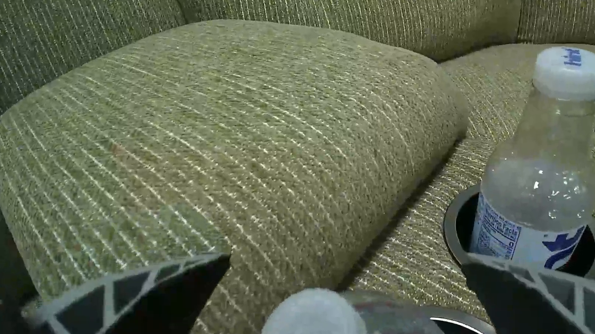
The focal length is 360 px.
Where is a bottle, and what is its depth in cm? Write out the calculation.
Pixel: (540, 190)
Edge pixels: (498, 144), (594, 165)
Span in the image = sqrt((594 - 498)^2 + (165 - 144)^2) = 98 px
True span: about 5.2 cm
Distance = focal length * true span / span in the image = 360 * 5.2 / 98 = 19.1 cm
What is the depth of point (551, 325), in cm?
7.2
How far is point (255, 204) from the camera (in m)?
0.169
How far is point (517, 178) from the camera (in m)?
0.194
